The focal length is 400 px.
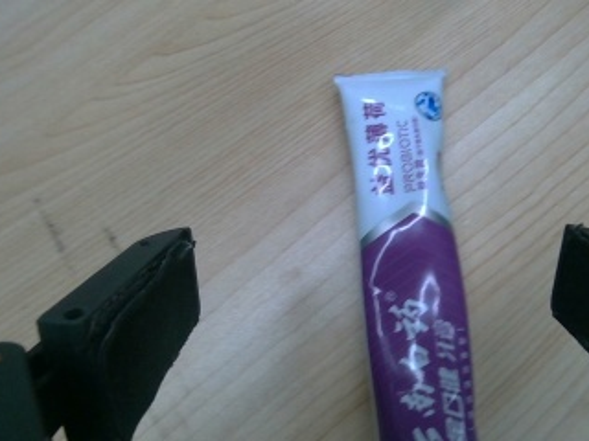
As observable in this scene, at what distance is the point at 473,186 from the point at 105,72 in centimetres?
17.7

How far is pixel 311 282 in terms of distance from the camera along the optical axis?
0.522 feet

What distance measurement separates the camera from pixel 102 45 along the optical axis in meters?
0.20

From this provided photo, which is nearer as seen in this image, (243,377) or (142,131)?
(243,377)

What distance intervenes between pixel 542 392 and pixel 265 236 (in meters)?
0.12

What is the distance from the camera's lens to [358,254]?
158 millimetres

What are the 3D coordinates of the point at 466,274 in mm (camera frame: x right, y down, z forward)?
(67, 21, 149)

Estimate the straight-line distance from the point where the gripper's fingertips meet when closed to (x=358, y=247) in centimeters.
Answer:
4.7

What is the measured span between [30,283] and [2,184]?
0.164ft

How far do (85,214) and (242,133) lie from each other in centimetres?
7.7

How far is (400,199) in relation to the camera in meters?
0.14

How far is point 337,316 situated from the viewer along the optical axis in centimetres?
15.4

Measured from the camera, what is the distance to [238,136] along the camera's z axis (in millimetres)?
180

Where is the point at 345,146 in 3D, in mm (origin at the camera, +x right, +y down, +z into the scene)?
(22, -32, 170)

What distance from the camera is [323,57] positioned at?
181mm

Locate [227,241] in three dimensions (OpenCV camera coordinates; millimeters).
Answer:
(-27, 9, 169)

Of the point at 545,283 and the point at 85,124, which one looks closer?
the point at 545,283

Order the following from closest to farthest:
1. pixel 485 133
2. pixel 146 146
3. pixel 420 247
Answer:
pixel 420 247 → pixel 485 133 → pixel 146 146

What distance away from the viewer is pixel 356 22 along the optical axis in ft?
0.60

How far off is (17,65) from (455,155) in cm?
21.4

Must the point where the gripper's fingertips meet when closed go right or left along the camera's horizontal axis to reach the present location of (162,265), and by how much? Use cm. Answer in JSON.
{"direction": "left", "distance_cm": 4.6}

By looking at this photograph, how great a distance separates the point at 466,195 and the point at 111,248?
150 mm

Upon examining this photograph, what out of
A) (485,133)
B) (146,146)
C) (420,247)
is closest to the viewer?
(420,247)

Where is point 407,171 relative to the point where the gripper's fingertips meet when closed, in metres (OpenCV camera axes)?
(0.021, -0.025, 0.031)

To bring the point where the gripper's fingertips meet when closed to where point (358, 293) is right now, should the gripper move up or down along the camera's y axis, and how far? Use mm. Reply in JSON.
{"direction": "down", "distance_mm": 21}

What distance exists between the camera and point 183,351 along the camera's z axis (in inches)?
6.38

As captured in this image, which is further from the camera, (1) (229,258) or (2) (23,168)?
(2) (23,168)
